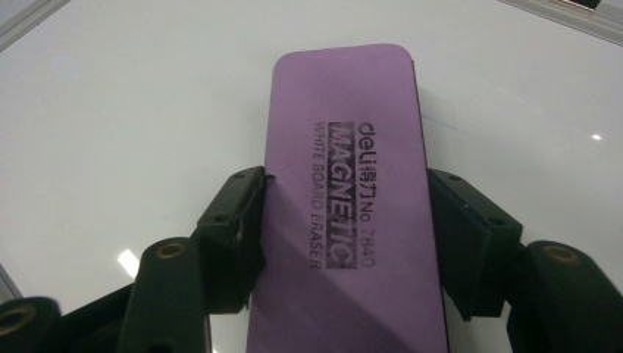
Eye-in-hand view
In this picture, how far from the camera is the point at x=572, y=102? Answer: Depth: 0.131 m.
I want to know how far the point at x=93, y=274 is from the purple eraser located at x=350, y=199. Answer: Looks like 0.112 m.
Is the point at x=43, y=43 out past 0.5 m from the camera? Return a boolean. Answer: False
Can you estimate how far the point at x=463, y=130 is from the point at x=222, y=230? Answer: approx 0.108 m
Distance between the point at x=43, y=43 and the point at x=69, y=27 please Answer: Somewhere around 0.017 m.
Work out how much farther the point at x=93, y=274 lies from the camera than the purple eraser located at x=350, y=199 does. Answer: by 0.043 m
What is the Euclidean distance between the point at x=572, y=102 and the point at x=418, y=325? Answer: Looks like 0.120 m.
